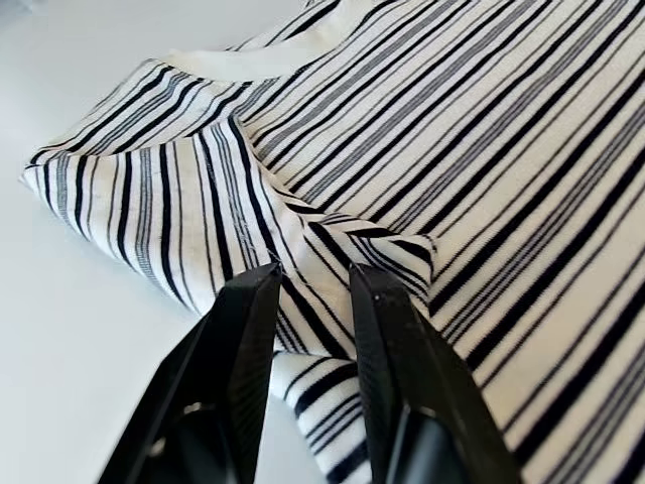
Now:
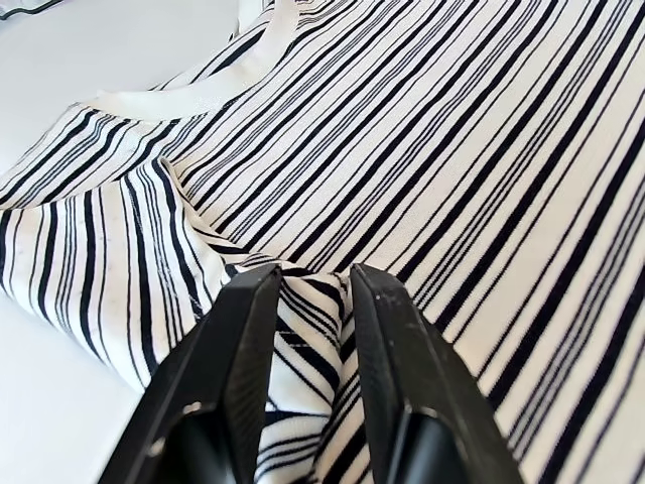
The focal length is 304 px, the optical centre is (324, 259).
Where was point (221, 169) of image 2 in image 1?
[294, 132]
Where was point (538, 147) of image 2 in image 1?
[630, 131]
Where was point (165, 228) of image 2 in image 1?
[241, 184]
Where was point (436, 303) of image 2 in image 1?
[521, 279]
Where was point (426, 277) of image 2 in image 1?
[510, 253]
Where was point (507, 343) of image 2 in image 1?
[598, 324]
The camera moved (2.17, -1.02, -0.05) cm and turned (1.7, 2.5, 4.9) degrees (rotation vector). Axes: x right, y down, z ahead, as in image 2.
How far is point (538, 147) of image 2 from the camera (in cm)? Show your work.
Same point in image 1: (630, 131)
Lens distortion: small
With the camera's turn undone = (630, 131) rotated by (-1.7, -2.5, -4.9) degrees = (590, 123)
Disparity in x = 590 - 538 = 52 px
Pixels from centre = 590 - 324 = 266 px
Depth = (focal length · move right - pixels from centre · move ahead) / disparity = (304 · 2.17 - 266 · (-0.05)) / 52 = (659.68 - (-13.3)) / 52 = 672.98 / 52 = 12.9 cm
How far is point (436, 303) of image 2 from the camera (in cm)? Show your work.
Same point in image 1: (521, 279)
Lens distortion: small
With the camera's turn undone = (521, 279) rotated by (-1.7, -2.5, -4.9) degrees = (504, 271)
Disparity in x = 504 - 436 = 68 px
Pixels from centre = 504 - 324 = 180 px
Depth = (focal length · move right - pixels from centre · move ahead) / disparity = (304 · 2.17 - 180 · (-0.05)) / 68 = (659.68 - (-9)) / 68 = 668.68 / 68 = 9.8 cm
